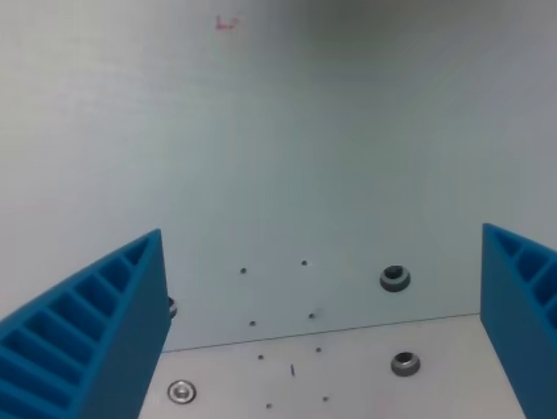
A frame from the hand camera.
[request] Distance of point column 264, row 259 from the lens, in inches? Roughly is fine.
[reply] 19 inches
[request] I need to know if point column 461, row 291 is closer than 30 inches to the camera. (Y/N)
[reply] Y
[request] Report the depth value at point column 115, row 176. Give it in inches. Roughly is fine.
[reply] 18 inches
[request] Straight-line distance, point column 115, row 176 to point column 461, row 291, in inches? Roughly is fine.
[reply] 8 inches
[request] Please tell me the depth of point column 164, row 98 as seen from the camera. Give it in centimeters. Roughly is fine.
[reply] 44 centimeters
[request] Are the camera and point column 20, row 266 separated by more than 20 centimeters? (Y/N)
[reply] Y
